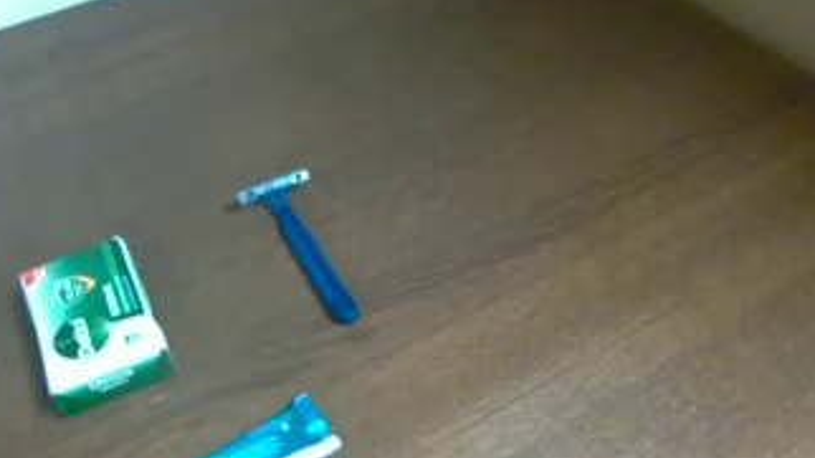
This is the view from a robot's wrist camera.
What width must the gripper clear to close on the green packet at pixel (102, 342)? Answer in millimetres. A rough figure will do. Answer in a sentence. It measures about 55 millimeters.
